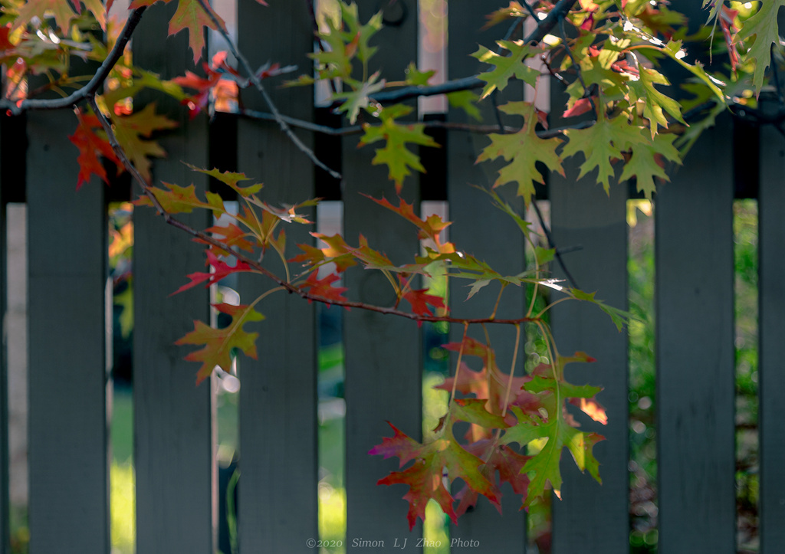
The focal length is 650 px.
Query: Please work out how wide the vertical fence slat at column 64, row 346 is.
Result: 3.6 inches
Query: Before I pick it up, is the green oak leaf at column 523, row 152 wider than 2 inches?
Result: yes
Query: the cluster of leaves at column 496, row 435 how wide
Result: 8.6 inches
